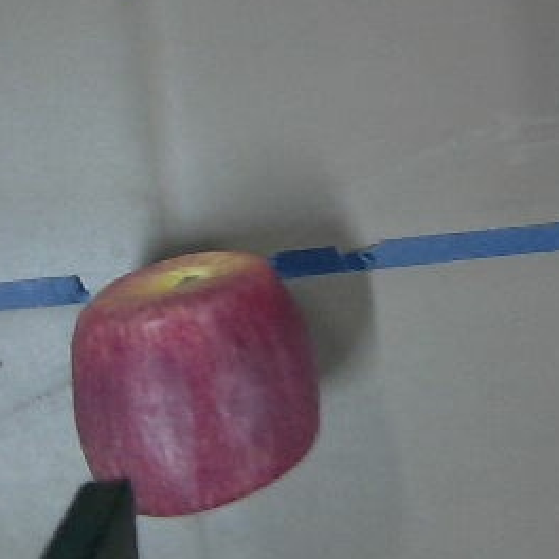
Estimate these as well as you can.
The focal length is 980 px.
<question>Hey, how wide's the apple? [cm] Digits only.</question>
<answer>7.2</answer>
